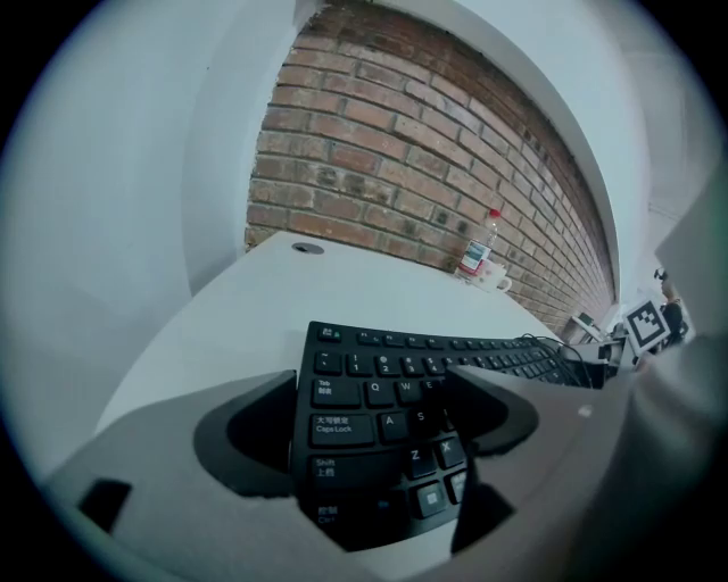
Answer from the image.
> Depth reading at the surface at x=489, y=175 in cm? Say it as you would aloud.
Thirty-nine centimetres
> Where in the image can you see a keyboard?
x=374, y=374
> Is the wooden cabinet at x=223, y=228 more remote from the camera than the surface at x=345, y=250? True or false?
Not in frame
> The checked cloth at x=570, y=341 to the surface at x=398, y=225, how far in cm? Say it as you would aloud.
Not found
